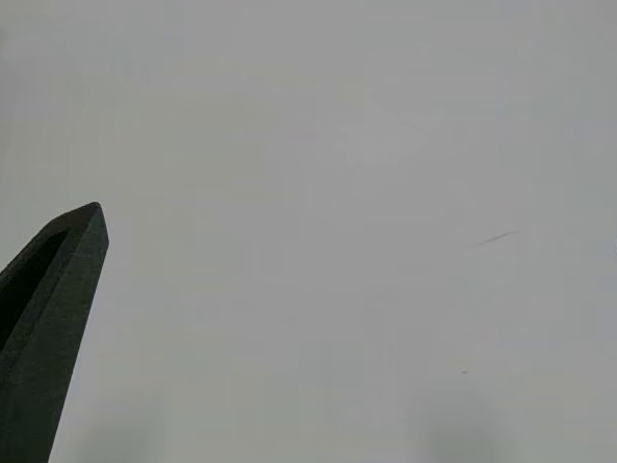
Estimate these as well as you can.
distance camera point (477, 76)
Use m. 0.378
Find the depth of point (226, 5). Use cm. 45.9
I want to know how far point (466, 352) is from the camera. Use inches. 9.3
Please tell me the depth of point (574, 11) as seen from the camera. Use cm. 43.6
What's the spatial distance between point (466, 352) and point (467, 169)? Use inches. 4.2
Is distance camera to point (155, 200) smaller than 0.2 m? No
